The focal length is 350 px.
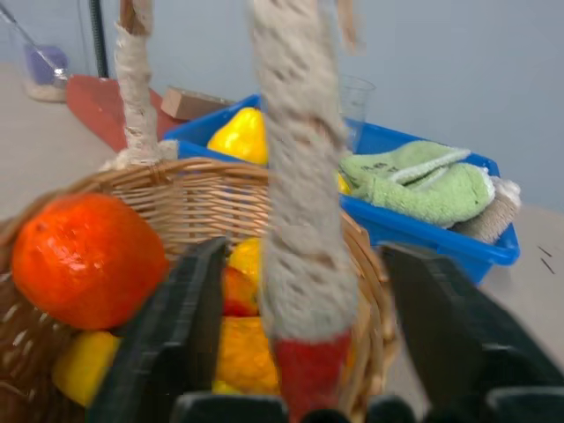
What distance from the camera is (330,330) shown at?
0.08m

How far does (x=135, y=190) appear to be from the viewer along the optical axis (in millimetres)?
233

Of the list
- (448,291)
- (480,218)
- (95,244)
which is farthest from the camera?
(480,218)

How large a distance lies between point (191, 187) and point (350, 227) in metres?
0.12

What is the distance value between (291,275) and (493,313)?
42mm

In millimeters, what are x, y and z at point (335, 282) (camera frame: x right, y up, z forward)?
(13, -17, 81)

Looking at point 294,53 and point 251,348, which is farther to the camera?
point 251,348

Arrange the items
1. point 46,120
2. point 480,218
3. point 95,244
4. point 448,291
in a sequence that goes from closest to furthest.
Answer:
1. point 448,291
2. point 95,244
3. point 480,218
4. point 46,120

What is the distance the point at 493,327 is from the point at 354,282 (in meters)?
0.03

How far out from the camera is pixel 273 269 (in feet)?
0.27

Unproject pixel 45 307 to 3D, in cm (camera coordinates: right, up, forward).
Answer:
(-10.6, -4.4, 15.6)

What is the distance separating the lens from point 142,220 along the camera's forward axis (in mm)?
187

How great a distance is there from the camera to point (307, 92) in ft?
0.26

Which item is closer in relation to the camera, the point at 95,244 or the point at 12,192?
the point at 95,244

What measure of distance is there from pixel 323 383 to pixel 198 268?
46 millimetres

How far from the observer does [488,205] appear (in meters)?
0.32

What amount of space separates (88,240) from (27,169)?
0.33m

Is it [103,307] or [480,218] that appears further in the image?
[480,218]

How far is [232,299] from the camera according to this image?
203 millimetres

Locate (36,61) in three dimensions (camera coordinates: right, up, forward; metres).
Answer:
(-0.387, 0.240, 0.552)

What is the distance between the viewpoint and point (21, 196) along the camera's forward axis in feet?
1.18

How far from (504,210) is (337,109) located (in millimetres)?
303

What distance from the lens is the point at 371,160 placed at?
1.389 feet
